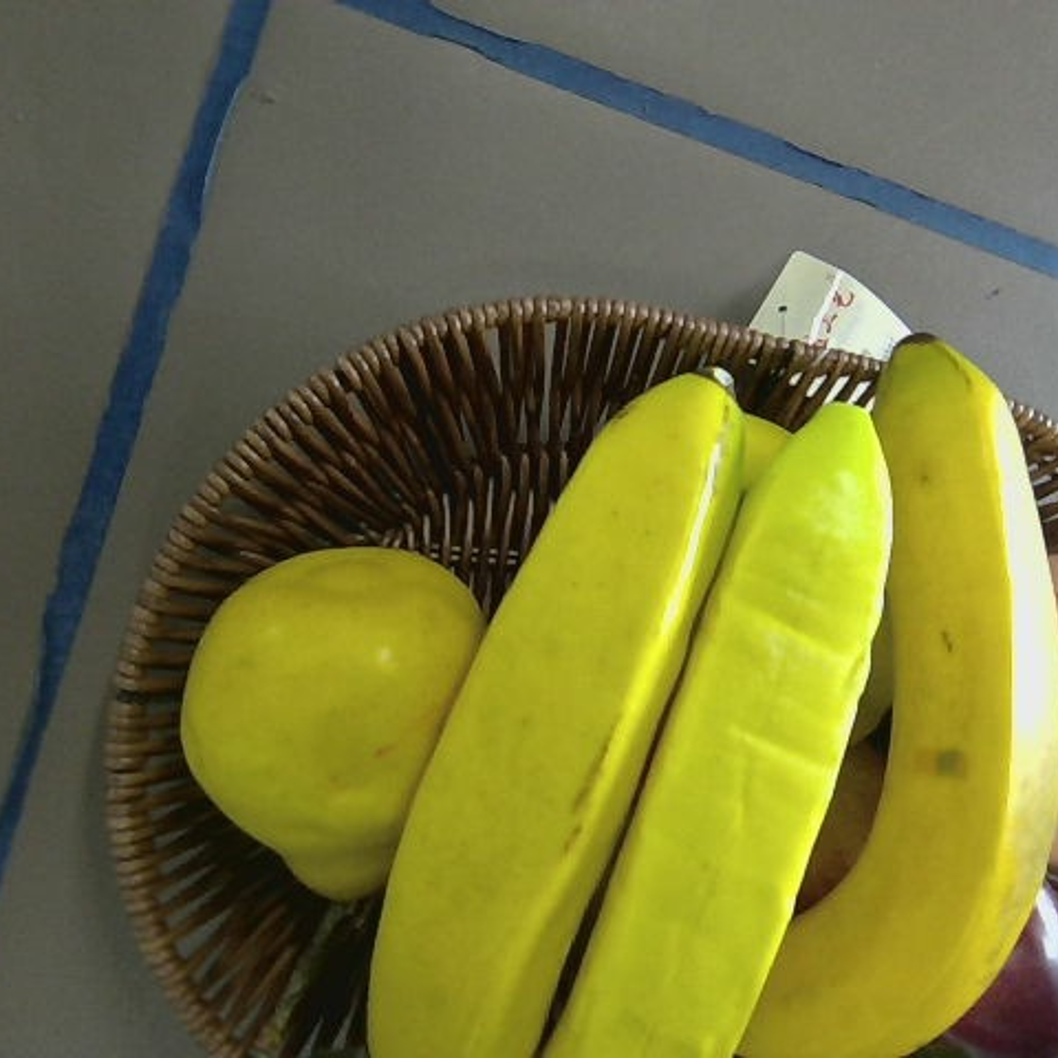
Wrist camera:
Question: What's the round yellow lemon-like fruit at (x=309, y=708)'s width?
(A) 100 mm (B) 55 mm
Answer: (B) 55 mm

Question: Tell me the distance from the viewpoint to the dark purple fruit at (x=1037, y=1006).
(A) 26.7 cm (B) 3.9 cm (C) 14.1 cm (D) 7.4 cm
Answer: (A) 26.7 cm

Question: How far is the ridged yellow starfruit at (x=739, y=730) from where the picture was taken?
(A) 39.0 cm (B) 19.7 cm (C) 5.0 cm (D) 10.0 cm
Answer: (B) 19.7 cm

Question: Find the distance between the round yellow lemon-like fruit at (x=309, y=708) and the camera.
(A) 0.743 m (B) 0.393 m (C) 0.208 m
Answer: (C) 0.208 m

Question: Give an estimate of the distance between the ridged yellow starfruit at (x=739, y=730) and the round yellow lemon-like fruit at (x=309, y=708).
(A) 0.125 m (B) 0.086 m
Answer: (B) 0.086 m

